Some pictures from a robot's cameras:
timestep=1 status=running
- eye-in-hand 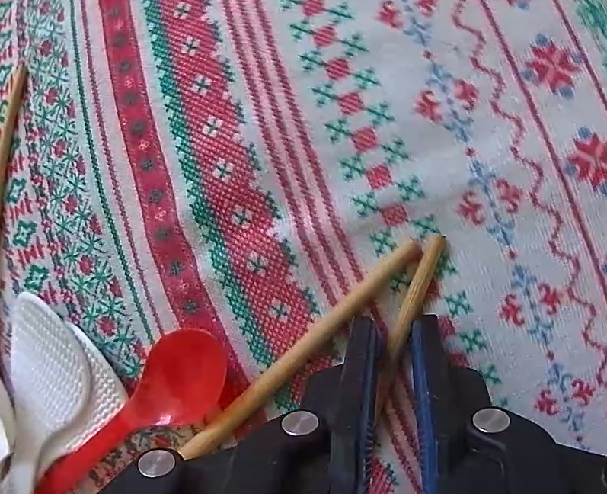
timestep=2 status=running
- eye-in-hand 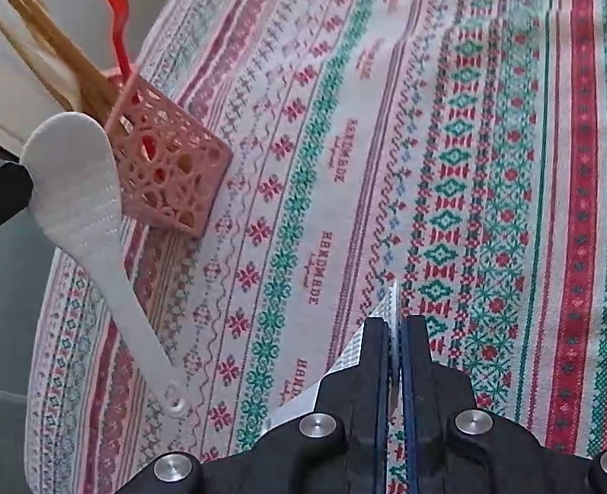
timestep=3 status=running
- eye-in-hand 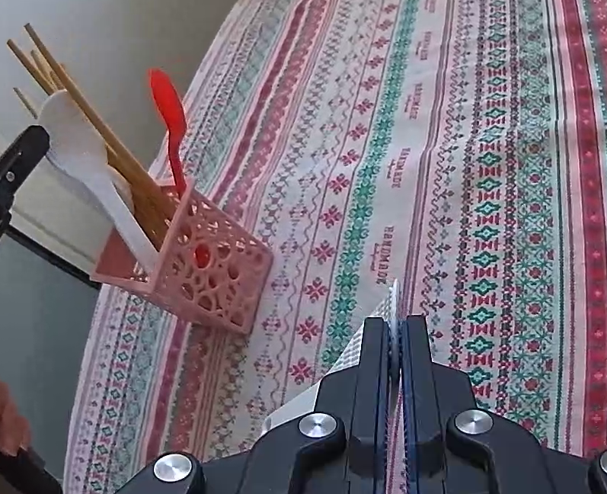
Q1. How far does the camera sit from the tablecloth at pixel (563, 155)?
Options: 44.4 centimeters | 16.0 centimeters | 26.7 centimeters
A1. 26.7 centimeters

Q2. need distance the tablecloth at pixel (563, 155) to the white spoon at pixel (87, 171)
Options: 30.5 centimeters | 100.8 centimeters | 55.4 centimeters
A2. 30.5 centimeters

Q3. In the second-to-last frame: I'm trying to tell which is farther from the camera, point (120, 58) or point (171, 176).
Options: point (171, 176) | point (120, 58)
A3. point (171, 176)

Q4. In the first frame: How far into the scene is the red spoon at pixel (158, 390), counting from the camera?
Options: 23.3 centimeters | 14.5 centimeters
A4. 14.5 centimeters

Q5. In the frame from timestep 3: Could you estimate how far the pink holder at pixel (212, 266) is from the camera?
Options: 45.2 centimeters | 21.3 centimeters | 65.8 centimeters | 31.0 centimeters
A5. 31.0 centimeters

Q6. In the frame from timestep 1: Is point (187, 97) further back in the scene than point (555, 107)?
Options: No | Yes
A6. Yes

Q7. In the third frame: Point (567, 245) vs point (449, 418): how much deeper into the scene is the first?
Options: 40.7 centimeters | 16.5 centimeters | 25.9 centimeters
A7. 16.5 centimeters

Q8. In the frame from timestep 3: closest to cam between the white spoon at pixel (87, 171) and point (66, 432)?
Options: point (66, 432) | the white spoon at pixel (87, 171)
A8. the white spoon at pixel (87, 171)

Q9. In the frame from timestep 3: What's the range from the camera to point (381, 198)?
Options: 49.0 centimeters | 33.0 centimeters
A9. 33.0 centimeters

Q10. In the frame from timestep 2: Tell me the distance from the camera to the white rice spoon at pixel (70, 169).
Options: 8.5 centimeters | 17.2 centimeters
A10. 17.2 centimeters

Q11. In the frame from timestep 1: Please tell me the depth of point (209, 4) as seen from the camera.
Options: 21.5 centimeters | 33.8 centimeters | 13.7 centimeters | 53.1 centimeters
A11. 13.7 centimeters

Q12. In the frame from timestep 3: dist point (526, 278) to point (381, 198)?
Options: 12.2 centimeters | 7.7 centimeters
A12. 12.2 centimeters

